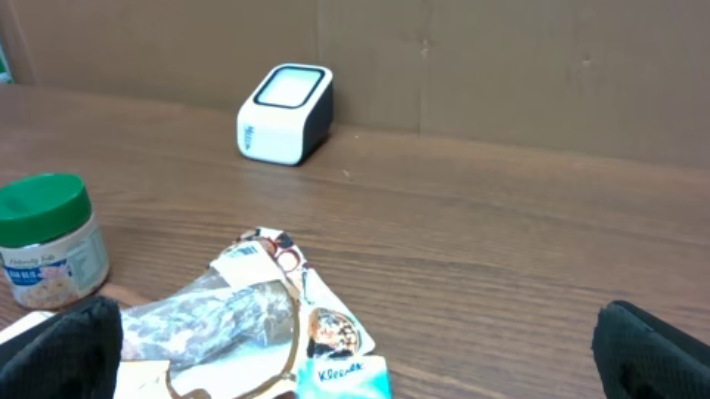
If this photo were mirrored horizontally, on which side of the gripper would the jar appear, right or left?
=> right
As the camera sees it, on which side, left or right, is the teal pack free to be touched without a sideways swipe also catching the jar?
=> right
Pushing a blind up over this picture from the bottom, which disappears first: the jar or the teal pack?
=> the teal pack
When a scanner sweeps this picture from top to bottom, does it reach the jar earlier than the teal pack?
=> yes
